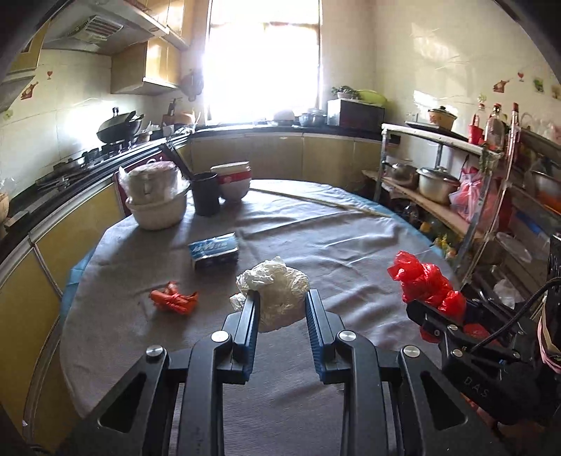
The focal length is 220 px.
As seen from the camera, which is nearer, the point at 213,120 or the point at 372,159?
the point at 372,159

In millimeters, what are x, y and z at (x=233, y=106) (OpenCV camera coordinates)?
(-467, -1344, 1811)

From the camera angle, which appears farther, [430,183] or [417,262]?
[430,183]

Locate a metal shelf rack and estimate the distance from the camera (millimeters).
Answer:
(433,136), 613 millimeters

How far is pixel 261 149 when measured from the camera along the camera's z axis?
1.524 metres

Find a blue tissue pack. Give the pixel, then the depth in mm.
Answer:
(214, 250), 362 mm

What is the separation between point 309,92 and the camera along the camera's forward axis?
5.870ft

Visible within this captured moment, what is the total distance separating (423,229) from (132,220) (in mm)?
1152

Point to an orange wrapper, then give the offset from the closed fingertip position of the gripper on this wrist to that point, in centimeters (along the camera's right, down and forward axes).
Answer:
[174,298], offset (-15.3, 4.9, 14.6)

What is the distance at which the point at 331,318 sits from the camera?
0.094 meters

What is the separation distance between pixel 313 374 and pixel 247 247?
28.4cm

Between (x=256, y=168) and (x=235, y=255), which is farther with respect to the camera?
(x=256, y=168)

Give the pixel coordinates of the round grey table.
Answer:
[351, 239]

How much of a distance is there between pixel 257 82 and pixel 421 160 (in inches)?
65.01

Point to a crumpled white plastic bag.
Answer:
(277, 291)

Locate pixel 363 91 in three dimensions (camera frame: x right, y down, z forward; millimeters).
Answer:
(750, -1348, 1492)

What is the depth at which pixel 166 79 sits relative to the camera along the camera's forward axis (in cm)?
123.7

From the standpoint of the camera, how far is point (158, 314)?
0.906 ft

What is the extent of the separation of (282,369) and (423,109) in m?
1.812

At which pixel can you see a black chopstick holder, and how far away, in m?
[207, 193], 0.536 m

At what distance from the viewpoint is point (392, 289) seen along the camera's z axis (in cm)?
33.0

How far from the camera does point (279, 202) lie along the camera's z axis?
63.4 cm

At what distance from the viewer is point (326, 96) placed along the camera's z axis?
176.0 centimetres
